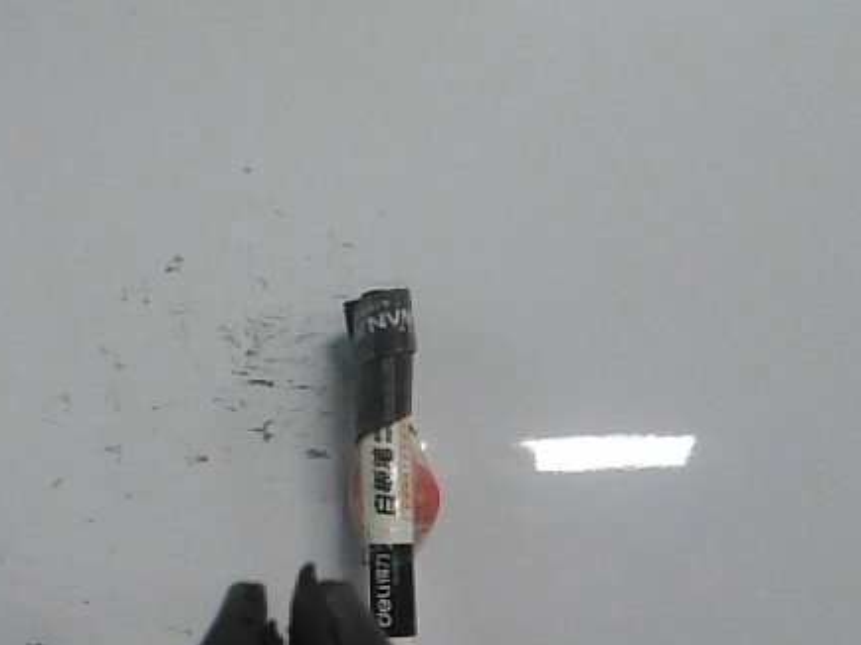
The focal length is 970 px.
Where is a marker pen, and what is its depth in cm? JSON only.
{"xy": [388, 465], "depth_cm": 30.0}
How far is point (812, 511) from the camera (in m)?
0.33
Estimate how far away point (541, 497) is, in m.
0.33
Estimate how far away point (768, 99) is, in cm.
33.7
